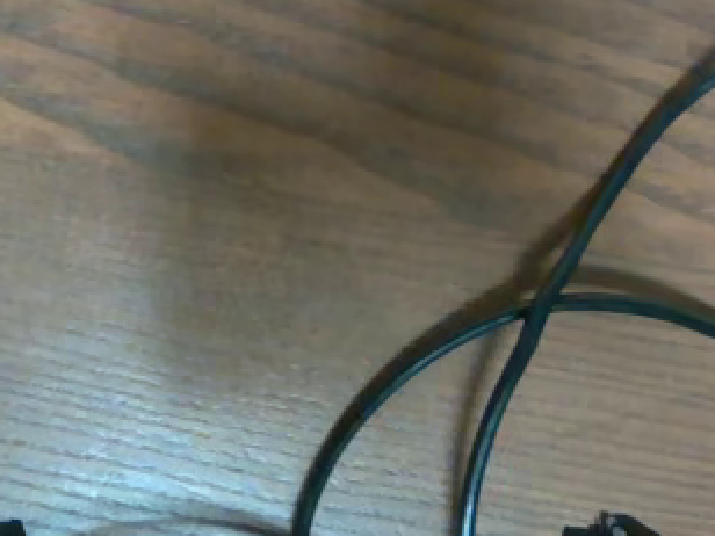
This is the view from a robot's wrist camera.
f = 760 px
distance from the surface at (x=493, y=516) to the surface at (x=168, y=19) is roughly 0.154m
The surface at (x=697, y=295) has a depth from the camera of 0.209m.
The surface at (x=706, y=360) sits 0.208m from the camera.
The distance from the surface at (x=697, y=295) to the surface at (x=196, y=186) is 0.136m.
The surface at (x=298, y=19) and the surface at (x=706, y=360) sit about 0.141m from each other.
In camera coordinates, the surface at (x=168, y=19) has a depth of 0.193m.
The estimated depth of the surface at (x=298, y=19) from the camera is 0.198m.
